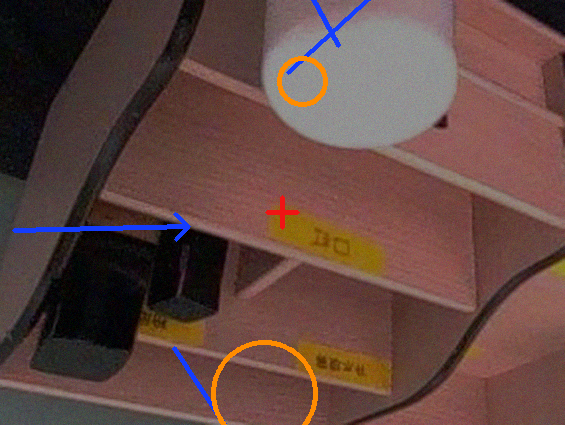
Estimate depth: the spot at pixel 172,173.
Close to 0.268 meters.

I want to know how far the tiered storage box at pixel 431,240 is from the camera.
Depth: 0.318 meters.

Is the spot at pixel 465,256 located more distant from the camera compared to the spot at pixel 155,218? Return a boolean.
True

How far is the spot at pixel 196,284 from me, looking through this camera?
0.285 meters.

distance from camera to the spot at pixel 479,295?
0.316 meters.

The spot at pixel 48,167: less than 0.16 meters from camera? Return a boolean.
False

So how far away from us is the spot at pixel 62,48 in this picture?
Roughly 0.357 meters.

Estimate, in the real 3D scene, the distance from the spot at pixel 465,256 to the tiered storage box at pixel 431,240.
Roughly 0.019 meters.

